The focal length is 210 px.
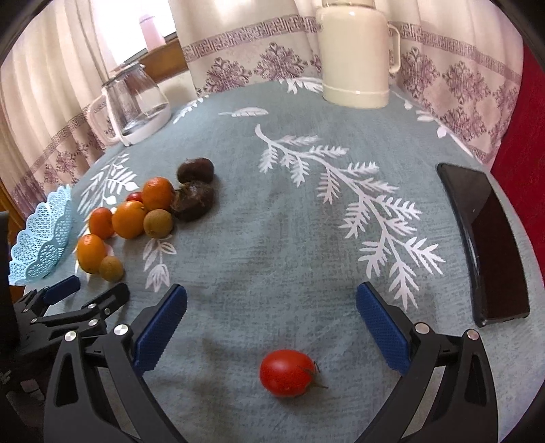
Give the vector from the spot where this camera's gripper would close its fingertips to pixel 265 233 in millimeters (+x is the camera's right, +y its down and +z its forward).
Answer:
(-5, -30, 29)

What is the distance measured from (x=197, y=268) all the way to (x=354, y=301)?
0.113 metres

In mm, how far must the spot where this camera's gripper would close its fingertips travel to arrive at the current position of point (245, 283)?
19

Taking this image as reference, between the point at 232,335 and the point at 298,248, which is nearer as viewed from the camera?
the point at 232,335

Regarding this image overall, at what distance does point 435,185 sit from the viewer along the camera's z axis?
0.154 metres

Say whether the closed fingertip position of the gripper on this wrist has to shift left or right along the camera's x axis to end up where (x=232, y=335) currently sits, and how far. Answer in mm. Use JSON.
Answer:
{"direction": "left", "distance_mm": 25}

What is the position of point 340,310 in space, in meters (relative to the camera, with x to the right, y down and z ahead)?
(0.041, 0.051, 0.112)

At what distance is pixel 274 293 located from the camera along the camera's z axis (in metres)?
0.127

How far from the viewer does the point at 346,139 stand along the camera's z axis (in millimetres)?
218

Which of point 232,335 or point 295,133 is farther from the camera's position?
point 295,133

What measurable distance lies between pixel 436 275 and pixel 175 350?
0.182 meters

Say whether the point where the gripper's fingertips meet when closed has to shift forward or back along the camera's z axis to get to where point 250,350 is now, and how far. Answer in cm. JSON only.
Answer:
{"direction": "back", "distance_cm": 2.3}

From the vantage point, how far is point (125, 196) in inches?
9.68

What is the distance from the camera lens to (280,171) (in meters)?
0.200

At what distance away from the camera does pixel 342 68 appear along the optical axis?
0.248 m

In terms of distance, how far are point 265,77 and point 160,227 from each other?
52.3cm

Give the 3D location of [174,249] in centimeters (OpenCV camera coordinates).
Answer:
(-8.3, 2.1, 16.7)

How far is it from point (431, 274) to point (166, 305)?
6.32 inches

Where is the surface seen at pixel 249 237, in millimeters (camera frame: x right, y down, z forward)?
(-16, 10, 158)

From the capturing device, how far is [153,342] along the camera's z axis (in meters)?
0.067

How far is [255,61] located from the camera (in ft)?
1.458

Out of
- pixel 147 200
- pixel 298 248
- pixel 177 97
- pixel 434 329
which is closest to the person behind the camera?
pixel 434 329

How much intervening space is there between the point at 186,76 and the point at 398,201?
675 millimetres

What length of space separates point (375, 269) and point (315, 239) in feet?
0.153

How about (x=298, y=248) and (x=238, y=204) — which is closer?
(x=298, y=248)

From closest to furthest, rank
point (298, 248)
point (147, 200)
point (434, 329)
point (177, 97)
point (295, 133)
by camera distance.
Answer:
point (434, 329)
point (298, 248)
point (147, 200)
point (295, 133)
point (177, 97)

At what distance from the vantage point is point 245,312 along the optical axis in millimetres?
123
